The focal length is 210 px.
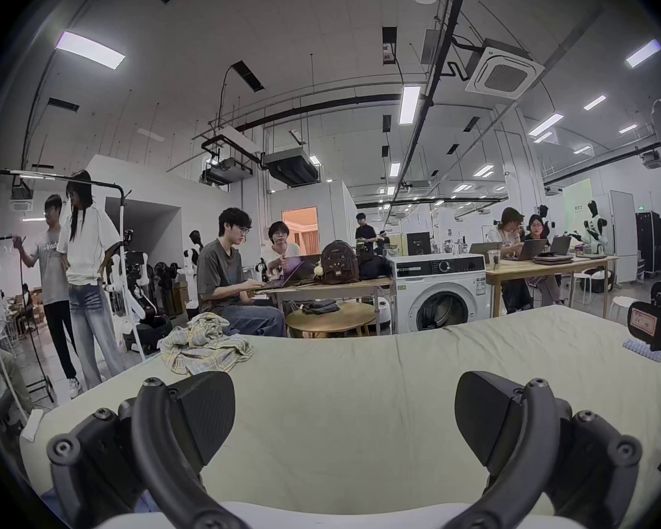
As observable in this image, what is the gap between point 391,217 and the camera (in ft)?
24.854

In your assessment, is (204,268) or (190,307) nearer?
(204,268)

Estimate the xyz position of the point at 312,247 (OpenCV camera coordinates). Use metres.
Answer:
(-0.544, -0.526, 6.406)

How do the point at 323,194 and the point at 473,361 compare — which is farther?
the point at 323,194

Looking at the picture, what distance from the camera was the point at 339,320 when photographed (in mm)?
1560

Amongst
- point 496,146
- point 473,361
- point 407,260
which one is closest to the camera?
point 473,361

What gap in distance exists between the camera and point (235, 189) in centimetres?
579.3

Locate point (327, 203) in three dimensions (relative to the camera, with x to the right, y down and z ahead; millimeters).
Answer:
(-87, -1798, 6138)

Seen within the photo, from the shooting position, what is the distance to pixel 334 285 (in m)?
1.310

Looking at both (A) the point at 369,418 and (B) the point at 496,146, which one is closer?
(A) the point at 369,418

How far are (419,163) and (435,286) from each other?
7.811m

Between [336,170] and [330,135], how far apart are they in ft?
5.043

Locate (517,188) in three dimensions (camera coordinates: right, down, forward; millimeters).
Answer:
(5313, -2235, 4282)

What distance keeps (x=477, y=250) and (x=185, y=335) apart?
5.768 ft

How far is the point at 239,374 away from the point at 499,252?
149.3 centimetres

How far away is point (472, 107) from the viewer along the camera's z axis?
4.308 m

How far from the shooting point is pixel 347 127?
5846 millimetres

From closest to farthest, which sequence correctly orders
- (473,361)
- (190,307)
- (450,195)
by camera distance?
1. (473,361)
2. (190,307)
3. (450,195)

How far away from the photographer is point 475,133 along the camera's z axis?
548.6cm

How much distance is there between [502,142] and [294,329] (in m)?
7.412

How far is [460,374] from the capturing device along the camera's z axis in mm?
453

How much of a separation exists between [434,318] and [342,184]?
18.395 ft

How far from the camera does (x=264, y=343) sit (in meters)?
0.861
